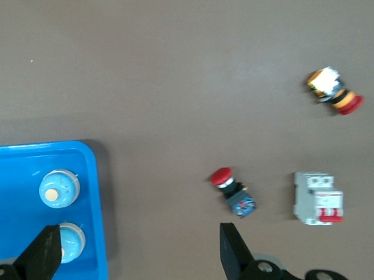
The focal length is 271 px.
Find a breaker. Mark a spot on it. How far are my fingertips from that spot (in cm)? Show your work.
Where the fingertips would meet: pixel (140, 228), depth ≈ 16.4 cm
Breaker: pixel (319, 199), depth ≈ 38.8 cm
Ahead = object depth − fingertip depth = 38.8 − 16.4 = 22.4 cm
Right of the fingertips ≈ 24.5 cm
Down from the fingertips ≈ 4.0 cm
Total distance = √(ahead² + right² + down²) = √(22.4² + 24.5² + 4.0²) = 33.4 cm
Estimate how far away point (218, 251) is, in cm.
46.6
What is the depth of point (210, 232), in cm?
46.3
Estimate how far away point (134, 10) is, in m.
0.438
